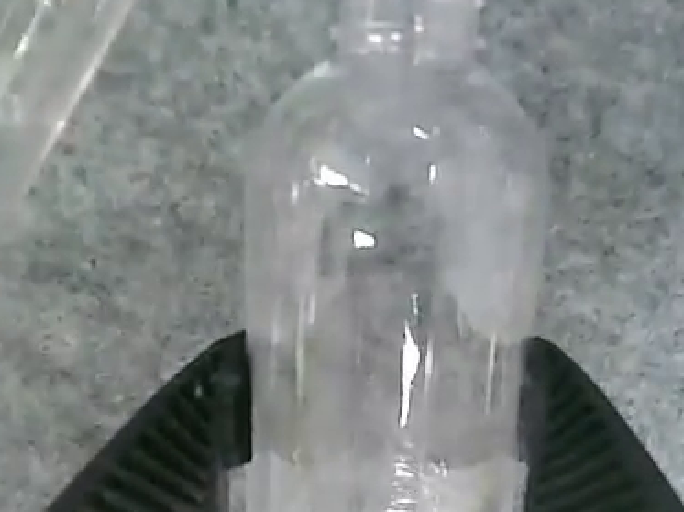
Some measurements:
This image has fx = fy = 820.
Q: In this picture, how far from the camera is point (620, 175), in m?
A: 0.127 m
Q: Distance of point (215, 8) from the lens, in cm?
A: 11.8 cm
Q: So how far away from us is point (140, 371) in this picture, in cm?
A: 13.8 cm
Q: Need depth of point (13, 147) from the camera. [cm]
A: 12.6 cm
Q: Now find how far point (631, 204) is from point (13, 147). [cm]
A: 9.4 cm
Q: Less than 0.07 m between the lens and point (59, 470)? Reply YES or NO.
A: NO
